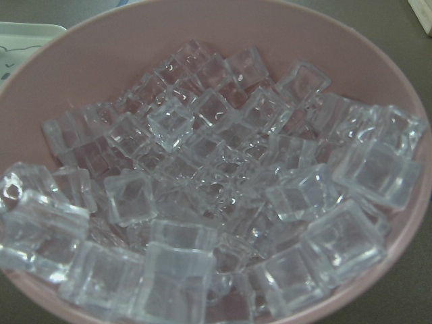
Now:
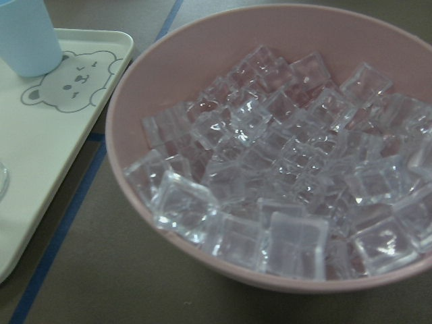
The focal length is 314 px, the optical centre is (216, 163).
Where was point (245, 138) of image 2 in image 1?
[167, 142]
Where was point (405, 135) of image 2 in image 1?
[340, 139]
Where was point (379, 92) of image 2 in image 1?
[317, 91]
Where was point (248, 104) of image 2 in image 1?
[170, 105]
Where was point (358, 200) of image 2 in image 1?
[280, 215]
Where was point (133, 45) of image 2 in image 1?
hidden
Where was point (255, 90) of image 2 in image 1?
[183, 89]
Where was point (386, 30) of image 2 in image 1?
[322, 22]
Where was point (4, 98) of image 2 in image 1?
out of view
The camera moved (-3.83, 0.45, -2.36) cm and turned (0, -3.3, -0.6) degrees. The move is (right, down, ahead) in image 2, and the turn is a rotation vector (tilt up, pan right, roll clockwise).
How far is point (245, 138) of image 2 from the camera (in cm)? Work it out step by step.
Match in image 1: (167, 142)
Lens distortion: small
With the camera's turn undone = (167, 142) rotated by (0, 3.3, 0.6) degrees = (186, 142)
Parallax in x = 186 - 245 = -59 px
Pixels from centre = 186 - 216 = -30 px
Depth = (focal length * move right - pixels from centre * move ahead) / parallax = (314 * (-3.83) - (-30) * (-2.36)) / (-59) = (-1202.62 - 70.8) / (-59) = -1273.42 / (-59) = 21.6 cm
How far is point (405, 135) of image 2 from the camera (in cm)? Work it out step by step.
Match in image 1: (340, 139)
Lens distortion: small
With the camera's turn undone = (340, 139) rotated by (0, 3.3, 0.6) degrees = (362, 140)
Parallax in x = 362 - 405 = -43 px
Pixels from centre = 362 - 216 = 146 px
Depth = (focal length * move right - pixels from centre * move ahead) / parallax = (314 * (-3.83) - 146 * (-2.36)) / (-43) = (-1202.62 - (-344.56)) / (-43) = -858.06 / (-43) = 20.0 cm
